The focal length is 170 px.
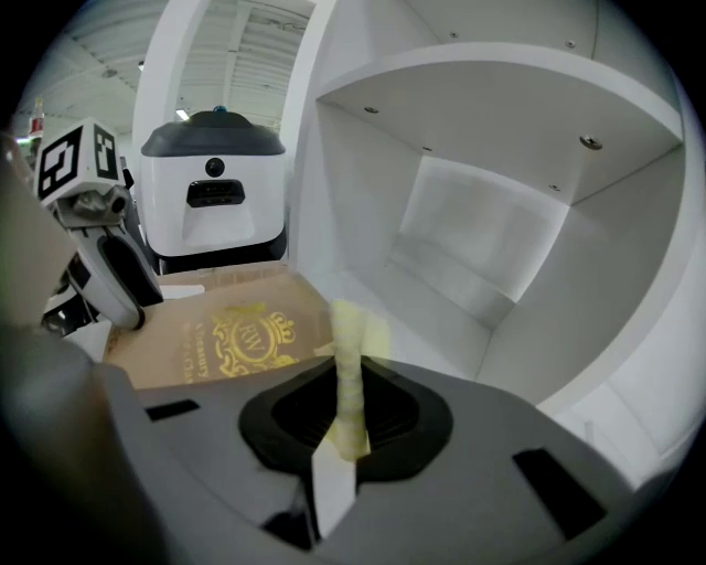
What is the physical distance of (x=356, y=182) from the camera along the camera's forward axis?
0.212 meters

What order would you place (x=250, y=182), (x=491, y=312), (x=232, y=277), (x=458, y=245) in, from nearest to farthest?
(x=491, y=312) < (x=458, y=245) < (x=232, y=277) < (x=250, y=182)

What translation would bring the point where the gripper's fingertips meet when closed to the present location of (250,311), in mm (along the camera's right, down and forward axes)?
(-87, -21, 30)

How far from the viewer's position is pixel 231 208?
0.420 m

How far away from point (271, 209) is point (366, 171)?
0.441 m

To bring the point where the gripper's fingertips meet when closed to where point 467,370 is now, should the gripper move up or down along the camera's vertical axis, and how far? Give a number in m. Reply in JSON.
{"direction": "down", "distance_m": 0.062}

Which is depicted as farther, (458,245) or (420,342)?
(458,245)

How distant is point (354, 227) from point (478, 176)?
24.3cm

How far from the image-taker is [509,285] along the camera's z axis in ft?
0.731

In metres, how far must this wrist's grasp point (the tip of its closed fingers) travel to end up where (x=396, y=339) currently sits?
0.106

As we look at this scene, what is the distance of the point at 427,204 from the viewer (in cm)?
31.0

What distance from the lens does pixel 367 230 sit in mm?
279

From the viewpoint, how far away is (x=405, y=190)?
0.284m

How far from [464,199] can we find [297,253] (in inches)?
11.97

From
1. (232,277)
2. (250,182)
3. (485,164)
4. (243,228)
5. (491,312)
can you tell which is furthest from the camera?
(243,228)

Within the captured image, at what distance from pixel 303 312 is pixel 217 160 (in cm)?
50.7

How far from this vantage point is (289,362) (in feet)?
0.354

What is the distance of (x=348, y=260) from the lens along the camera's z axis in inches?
11.41

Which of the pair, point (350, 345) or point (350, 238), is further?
point (350, 238)

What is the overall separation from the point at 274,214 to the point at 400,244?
45.2cm

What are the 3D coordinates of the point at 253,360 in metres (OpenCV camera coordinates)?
(-0.072, 0.060, 0.101)

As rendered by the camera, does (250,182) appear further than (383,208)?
Yes

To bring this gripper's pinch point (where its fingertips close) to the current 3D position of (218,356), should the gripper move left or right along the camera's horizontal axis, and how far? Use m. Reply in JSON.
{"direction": "left", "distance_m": 0.090}

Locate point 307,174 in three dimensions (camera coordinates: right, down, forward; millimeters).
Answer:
(-52, -115, 168)

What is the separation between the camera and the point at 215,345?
0.328ft

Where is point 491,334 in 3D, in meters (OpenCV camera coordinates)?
(0.231, 0.098, 0.224)

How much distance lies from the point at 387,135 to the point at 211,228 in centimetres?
52.9
